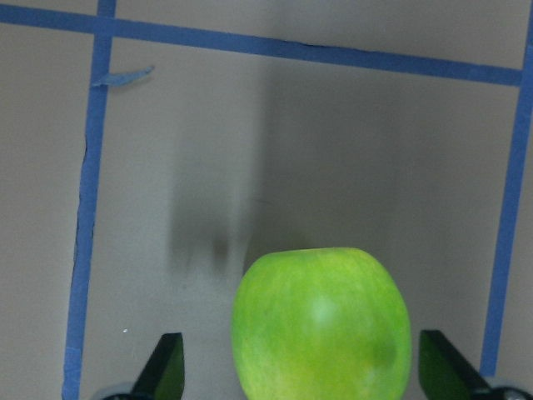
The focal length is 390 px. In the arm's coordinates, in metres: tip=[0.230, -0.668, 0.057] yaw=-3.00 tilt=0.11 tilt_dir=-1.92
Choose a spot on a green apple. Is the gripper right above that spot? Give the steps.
Green apple: pixel (321, 331)
Where the gripper would land: (298, 340)
Gap right in the picture ≈ 0.007 m
Gap up in the picture ≈ 0.009 m
Picture right, in the arm's axes = (cos(yaw), sin(yaw)) = (cos(-3.00), sin(-3.00)) = (-0.990, -0.141)
Picture up, in the arm's axes = (-sin(yaw), cos(yaw)) = (0.141, -0.990)
Move = gap right × picture right + gap up × picture up = 0.007 × (-0.990, -0.141) + 0.009 × (0.141, -0.990) = (-0.006, -0.010) m
Goal = tip + move = (0.230, -0.668) + (-0.006, -0.010) = (0.224, -0.678) m
Length of the move = √((-0.006)² + (-0.010)²) = 0.012 m
Lined up (within 0.02 m)? 0.012 < 0.02, so yes
